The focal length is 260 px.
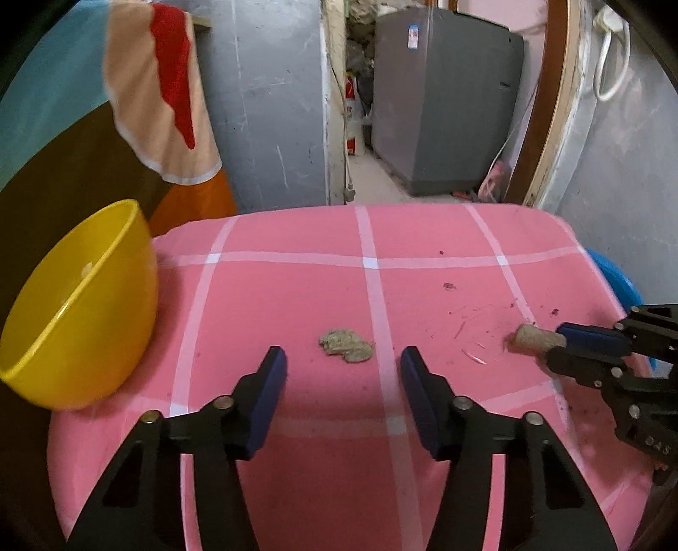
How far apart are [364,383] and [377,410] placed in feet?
0.050

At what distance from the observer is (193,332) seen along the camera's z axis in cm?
12.5

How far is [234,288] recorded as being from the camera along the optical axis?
0.145m

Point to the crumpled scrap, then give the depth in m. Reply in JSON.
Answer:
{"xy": [345, 344], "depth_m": 0.125}

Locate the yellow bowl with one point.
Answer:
(81, 305)

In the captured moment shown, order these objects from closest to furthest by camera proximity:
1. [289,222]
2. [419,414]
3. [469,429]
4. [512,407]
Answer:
[469,429] < [419,414] < [512,407] < [289,222]

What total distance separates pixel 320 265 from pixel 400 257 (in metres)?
0.054

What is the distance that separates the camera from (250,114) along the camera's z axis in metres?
0.406

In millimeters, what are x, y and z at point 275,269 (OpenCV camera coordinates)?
(-40, -10, 157)

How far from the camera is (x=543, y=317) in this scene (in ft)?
0.453

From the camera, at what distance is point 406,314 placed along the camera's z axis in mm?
145

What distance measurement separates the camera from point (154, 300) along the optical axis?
0.117 meters

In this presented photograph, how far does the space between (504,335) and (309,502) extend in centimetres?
13.9

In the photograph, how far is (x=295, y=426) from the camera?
104 millimetres

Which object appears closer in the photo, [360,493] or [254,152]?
[360,493]

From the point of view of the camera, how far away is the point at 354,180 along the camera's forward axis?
3.842 feet

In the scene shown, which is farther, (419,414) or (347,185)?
(347,185)

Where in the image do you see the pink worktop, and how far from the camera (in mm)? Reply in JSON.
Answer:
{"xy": [297, 293], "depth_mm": 148}

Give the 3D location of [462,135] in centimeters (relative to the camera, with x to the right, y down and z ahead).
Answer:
(48.8, -60.2, 83.4)

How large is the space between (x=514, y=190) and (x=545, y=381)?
0.934 m
